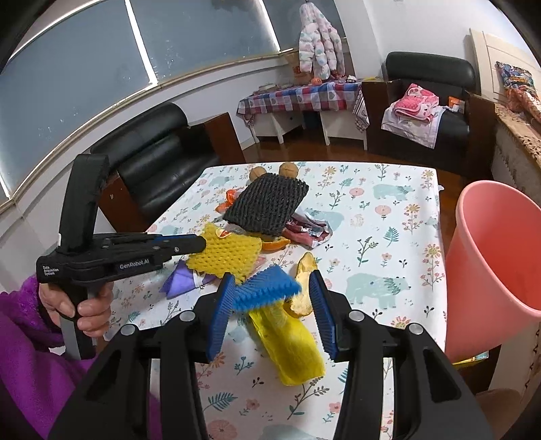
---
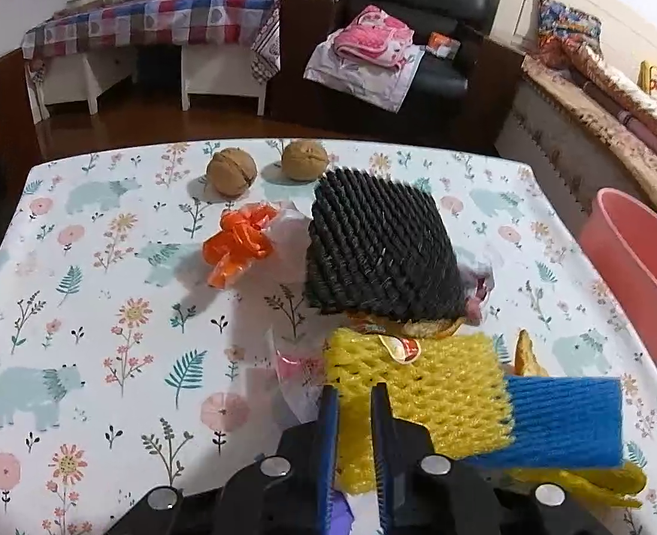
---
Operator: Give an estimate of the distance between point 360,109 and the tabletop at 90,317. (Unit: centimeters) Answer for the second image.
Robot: My estimate is 135.0 centimeters.
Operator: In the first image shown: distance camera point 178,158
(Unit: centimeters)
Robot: Depth: 132.3 centimeters.
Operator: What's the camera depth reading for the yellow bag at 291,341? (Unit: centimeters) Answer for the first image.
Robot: 14.8 centimeters from the camera.
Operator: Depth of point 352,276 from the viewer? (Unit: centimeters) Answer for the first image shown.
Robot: I'd say 20.4 centimeters.
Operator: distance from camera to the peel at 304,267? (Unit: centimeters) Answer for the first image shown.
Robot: It's about 20.7 centimeters away.
